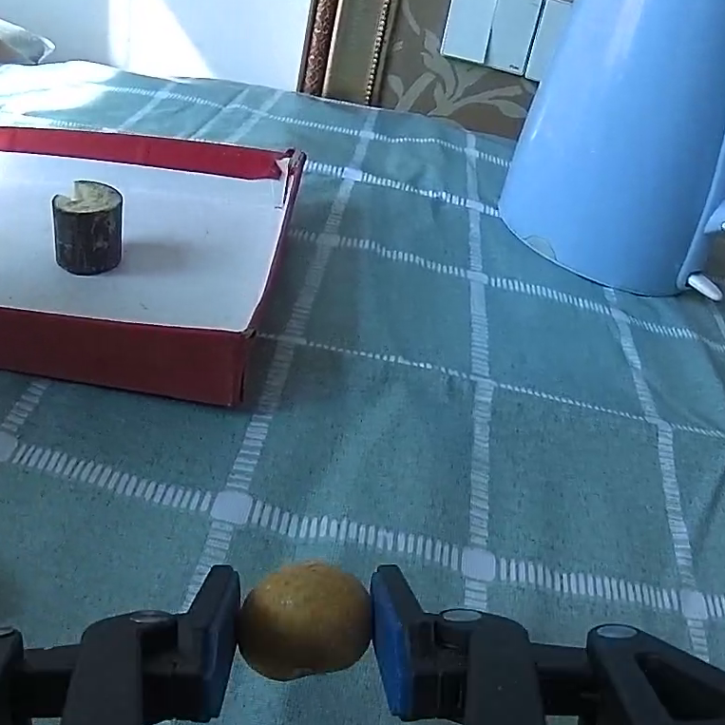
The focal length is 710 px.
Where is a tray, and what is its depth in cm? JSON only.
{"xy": [83, 342], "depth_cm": 25.9}
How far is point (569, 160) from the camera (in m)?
0.406
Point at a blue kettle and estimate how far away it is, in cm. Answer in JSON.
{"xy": [643, 114], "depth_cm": 36.6}
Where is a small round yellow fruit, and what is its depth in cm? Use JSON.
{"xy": [306, 620], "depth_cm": 12.9}
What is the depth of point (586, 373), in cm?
34.1
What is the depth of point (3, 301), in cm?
30.9
